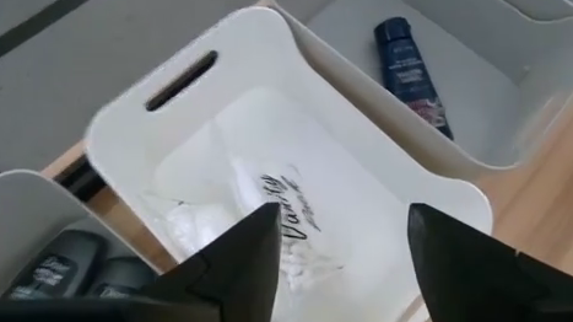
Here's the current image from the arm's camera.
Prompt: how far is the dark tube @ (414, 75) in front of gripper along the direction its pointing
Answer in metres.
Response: around 0.211 m

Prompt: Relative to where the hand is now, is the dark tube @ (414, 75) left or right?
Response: right

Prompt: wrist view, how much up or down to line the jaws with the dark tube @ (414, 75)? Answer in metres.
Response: up: 0.008 m

